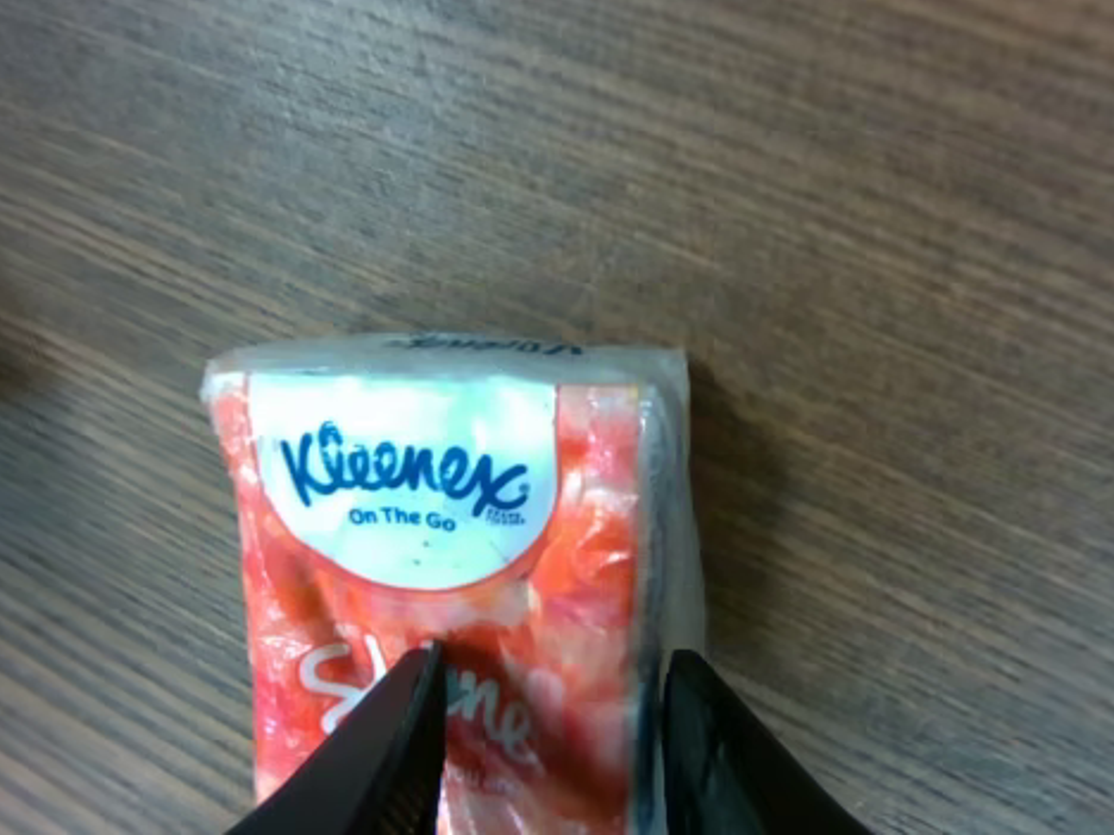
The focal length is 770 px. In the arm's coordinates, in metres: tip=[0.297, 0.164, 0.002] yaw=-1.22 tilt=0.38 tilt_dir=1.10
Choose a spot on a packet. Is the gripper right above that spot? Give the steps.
Packet: at (458, 465)
Going straight down, the gripper lands at: (552, 688)
Offset right in the picture ≈ -0.008 m
Offset up in the picture ≈ 0.031 m
Picture right, in the arm's axes = (cos(yaw), sin(yaw)) = (cos(-1.22), sin(-1.22)) = (0.344, -0.939)
Picture up, in the arm's axes = (-sin(yaw), cos(yaw)) = (0.939, 0.344)
Move = offset right × picture right + offset up × picture up = -0.008 × (0.344, -0.939) + 0.031 × (0.939, 0.344) = (0.026, 0.018) m
Target = tip + move = (0.297, 0.164) + (0.026, 0.018) = (0.323, 0.182) m
Distance to move = √(0.026² + 0.018²) = 0.032 m
Lined up (within 0.02 m)? 0.032 ≥ 0.02, so no
